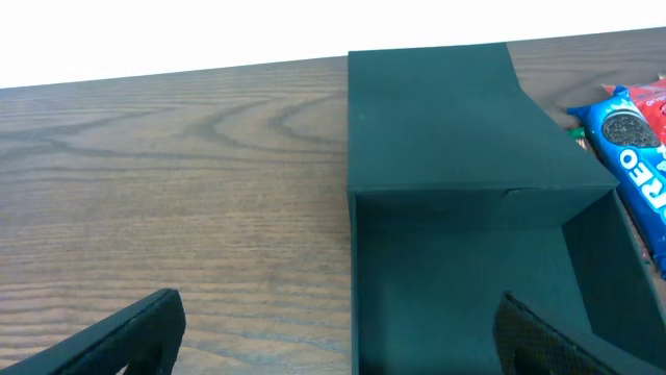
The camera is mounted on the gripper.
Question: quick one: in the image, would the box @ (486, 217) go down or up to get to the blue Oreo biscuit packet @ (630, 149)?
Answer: up

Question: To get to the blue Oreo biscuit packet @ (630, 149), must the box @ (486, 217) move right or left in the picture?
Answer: right

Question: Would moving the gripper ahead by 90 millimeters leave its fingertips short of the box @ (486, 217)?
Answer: yes

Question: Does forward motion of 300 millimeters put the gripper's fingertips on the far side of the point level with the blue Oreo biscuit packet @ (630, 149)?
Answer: yes

